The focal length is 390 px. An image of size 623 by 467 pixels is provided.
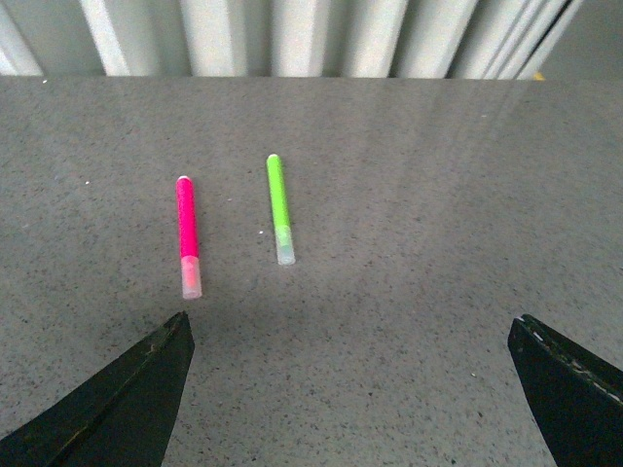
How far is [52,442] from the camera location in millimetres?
61

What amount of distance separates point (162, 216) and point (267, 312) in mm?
144

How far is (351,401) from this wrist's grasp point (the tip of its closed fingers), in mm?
222

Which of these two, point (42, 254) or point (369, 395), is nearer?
point (369, 395)

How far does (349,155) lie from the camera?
1.485 feet

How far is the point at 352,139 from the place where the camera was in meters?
0.470

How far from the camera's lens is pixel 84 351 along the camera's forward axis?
0.979 ft

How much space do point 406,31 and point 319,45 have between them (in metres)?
0.123

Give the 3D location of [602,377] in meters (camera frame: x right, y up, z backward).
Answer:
(0.055, -0.027, -0.073)

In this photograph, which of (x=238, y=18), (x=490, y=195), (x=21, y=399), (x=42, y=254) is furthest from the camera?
(x=238, y=18)

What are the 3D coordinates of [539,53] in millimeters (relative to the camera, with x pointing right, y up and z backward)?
(334, 271, -563)

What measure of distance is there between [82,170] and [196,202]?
12.8cm

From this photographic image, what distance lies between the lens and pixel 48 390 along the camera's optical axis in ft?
0.918

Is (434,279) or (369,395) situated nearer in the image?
(369,395)

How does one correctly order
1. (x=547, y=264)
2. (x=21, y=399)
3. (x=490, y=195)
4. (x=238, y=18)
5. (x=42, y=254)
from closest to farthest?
(x=21, y=399) → (x=42, y=254) → (x=547, y=264) → (x=490, y=195) → (x=238, y=18)

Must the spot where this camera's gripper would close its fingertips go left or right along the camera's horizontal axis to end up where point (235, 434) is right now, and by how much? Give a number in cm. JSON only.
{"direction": "left", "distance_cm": 6.3}

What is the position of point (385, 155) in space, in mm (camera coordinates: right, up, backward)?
(88, 99, -461)

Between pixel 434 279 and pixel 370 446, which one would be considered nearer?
pixel 370 446

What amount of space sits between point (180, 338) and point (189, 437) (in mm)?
219

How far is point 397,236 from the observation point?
39.1cm

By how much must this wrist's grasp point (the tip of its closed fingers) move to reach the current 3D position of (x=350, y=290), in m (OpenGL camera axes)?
(0.027, -0.025, -0.250)

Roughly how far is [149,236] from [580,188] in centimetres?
48.7

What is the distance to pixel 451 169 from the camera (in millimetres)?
458

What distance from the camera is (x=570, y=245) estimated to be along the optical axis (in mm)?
405

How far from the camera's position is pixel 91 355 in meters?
0.297

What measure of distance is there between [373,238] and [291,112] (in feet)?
0.684

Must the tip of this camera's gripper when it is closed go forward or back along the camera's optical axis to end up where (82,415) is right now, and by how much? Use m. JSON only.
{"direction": "back", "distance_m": 0.035}
